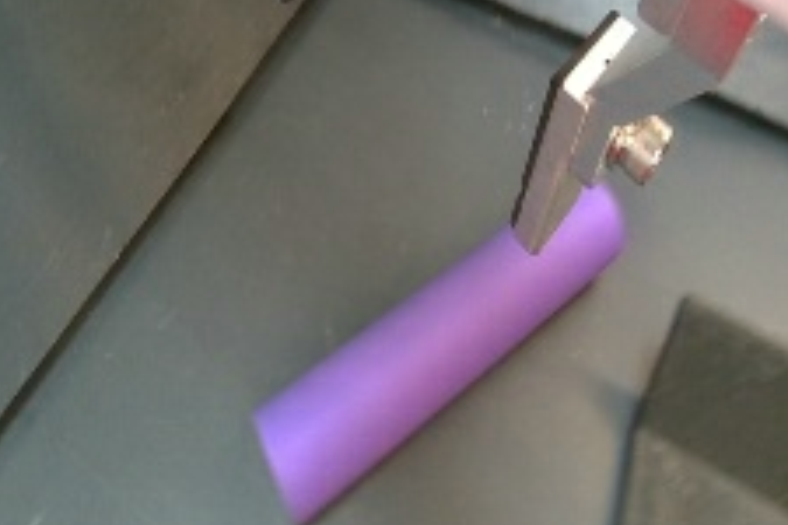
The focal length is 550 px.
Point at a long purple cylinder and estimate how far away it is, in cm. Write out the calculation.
Location: (341, 421)
Edge pixels: (274, 473), (610, 193)
Size in pixels = √((610 - 274)² + (473 - 193)²) = 437 px
Real size ≈ 14.9 cm
Distance from the camera = focal length × real size / size in pixels = 550 × 14.9 / 437 = 18.8 cm
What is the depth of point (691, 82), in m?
0.10
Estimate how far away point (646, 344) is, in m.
0.22
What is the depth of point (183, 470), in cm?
19.7
